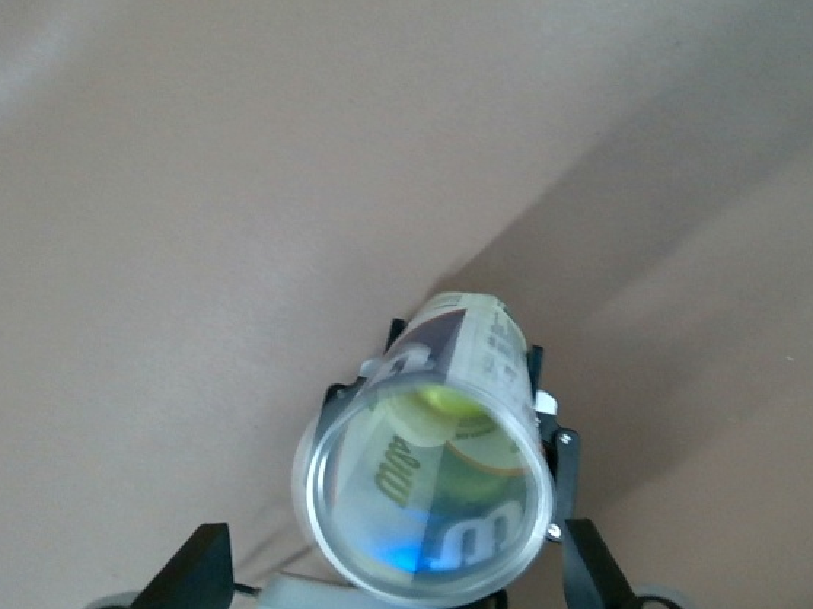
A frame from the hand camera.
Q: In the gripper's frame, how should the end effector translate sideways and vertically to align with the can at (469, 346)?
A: You'd move 2.3 cm to the right and 4.9 cm up.
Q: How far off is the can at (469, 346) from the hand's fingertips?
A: 6.4 cm from the fingertips.
